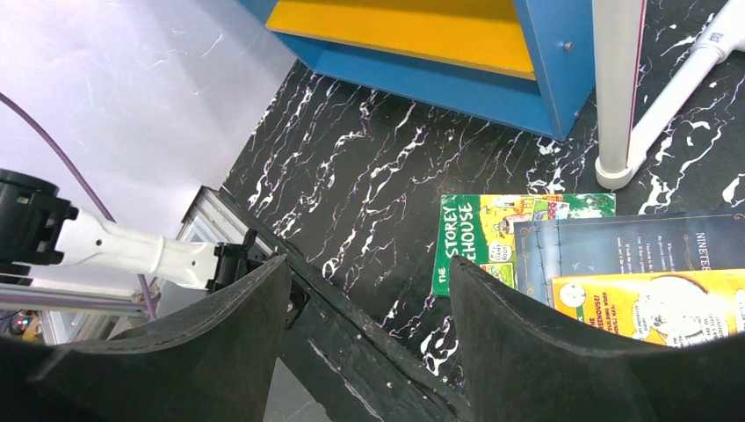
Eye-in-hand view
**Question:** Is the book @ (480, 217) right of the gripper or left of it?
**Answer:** Right, judging by the image.

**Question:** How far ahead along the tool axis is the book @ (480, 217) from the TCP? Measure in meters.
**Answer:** About 0.218 meters.

